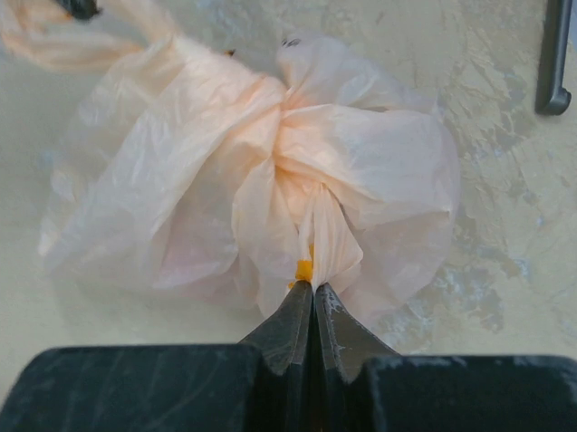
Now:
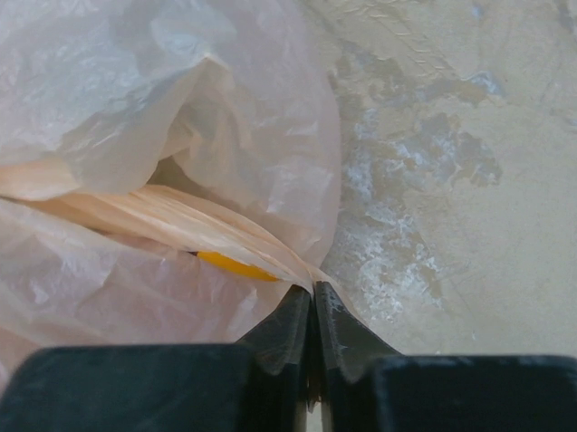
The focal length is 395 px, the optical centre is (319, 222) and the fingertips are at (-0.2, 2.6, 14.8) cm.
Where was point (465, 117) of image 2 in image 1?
[498, 280]
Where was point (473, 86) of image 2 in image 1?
[513, 264]
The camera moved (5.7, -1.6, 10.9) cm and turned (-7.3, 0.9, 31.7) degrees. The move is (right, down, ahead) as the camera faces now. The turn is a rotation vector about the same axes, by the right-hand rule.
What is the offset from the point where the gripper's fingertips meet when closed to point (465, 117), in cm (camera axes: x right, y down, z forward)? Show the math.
In image 1: (498, 280)
Lens distortion: small, but there's too little parallax to triangulate reliably
Depth ≈ 24.8 cm
Right of the camera = (x − centre x) × depth / focal length = (465 − 319) × 24.8 / 395 = 9.2 cm
Down from the camera = (y − centre y) × depth / focal length = (117 − 222) × 24.8 / 395 = -6.6 cm
Offset = (right, down, depth) − fingertips = (9.2, -6.6, 24.8) − (-0.2, 2.6, 14.8) = (9.4, -9.2, 10.0) cm
Between the fingers? no
